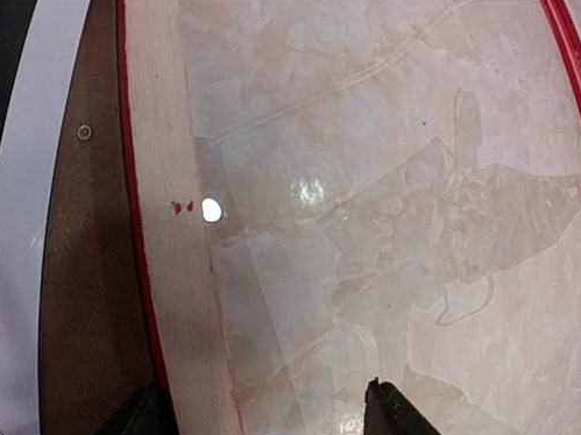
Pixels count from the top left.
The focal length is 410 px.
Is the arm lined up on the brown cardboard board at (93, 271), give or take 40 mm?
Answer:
No
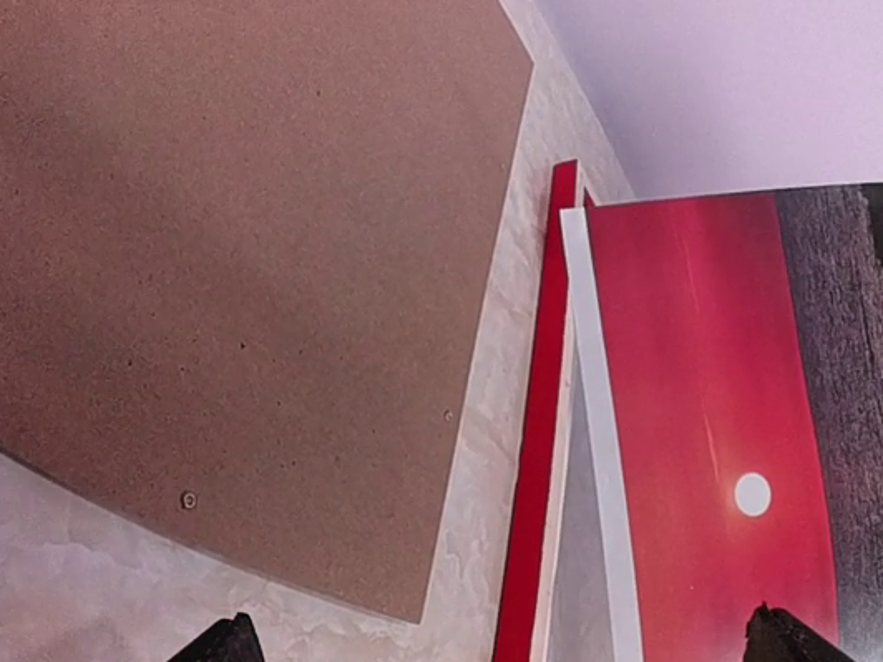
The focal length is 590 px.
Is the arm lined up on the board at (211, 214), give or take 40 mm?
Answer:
No
